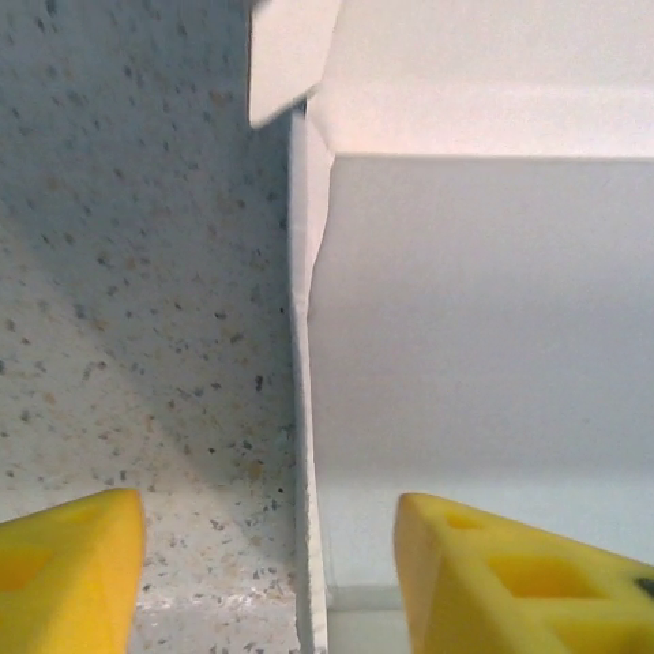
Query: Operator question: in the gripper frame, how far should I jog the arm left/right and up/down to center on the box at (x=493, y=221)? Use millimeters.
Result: Right 66 mm / up 29 mm.
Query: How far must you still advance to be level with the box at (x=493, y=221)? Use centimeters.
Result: 8.8 cm.
